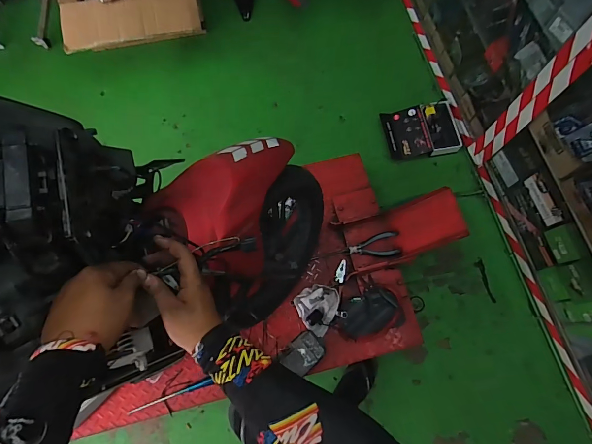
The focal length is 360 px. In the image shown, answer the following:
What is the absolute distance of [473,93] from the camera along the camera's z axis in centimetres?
142.2

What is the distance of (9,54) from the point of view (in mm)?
1693

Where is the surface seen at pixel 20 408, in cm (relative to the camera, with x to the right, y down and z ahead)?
(-22.1, 15.0, 28.7)

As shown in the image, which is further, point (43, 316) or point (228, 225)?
point (228, 225)

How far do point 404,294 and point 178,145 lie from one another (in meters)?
1.110

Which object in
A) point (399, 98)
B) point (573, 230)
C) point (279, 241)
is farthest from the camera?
point (399, 98)

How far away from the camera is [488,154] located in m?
1.390

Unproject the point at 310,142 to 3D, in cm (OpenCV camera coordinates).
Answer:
(6.2, -35.2, 157.8)

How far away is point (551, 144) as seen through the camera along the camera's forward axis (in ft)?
3.592

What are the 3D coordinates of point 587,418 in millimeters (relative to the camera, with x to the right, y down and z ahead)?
(985, 664, 1205)

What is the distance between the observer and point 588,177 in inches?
39.99

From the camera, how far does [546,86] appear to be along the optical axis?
3.485ft

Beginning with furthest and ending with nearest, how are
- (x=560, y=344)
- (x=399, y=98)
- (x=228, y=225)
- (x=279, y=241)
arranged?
(x=399, y=98)
(x=560, y=344)
(x=279, y=241)
(x=228, y=225)

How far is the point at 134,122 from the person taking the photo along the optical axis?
1586 millimetres

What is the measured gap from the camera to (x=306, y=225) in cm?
110.0

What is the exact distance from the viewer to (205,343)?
0.441 metres

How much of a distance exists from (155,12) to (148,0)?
0.070 metres

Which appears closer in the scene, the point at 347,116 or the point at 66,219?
the point at 66,219

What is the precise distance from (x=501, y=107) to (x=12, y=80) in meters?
2.111

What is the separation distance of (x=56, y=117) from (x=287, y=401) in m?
0.477

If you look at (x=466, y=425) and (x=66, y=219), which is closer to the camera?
(x=66, y=219)

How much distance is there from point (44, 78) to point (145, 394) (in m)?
1.503

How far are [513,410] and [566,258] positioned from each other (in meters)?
0.553
